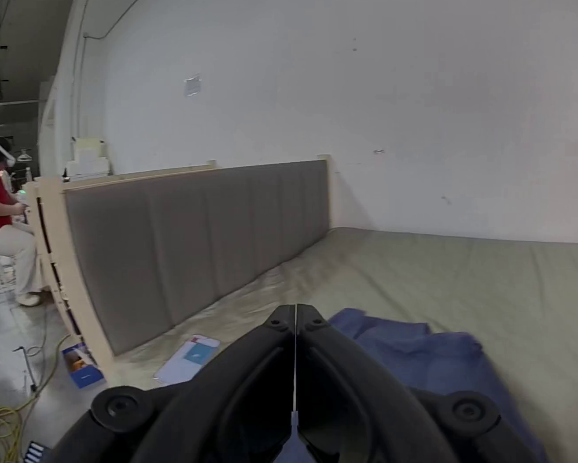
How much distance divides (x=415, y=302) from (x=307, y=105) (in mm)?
1122

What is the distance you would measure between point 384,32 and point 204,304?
1391mm

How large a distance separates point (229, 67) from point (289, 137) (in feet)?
2.301

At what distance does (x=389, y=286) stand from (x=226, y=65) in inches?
65.54

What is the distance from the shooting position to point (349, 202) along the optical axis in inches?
50.83

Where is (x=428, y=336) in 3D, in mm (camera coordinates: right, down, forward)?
(289, 229, 449)

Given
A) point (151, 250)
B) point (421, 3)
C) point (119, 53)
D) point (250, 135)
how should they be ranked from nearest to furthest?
1. point (151, 250)
2. point (421, 3)
3. point (250, 135)
4. point (119, 53)

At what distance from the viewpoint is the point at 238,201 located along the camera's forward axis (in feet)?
2.306

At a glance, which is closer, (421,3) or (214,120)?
(421,3)

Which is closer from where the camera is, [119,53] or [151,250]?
[151,250]

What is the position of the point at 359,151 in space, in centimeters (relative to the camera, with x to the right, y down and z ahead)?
(35.7, -40.0, 118.7)

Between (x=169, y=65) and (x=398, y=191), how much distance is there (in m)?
2.142

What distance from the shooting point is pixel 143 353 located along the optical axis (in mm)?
448

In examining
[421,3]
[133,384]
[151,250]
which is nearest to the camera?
[133,384]

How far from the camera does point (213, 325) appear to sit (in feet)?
1.862

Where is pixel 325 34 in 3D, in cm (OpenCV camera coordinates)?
(19.3, -106.1, 106.1)

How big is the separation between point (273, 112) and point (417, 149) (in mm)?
846

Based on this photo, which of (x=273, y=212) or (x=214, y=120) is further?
(x=214, y=120)

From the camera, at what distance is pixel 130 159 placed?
2.410 meters

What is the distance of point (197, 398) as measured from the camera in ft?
0.178

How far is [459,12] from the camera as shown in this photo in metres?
0.675

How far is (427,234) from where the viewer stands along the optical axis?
3.598ft

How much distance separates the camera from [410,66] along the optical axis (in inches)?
36.06
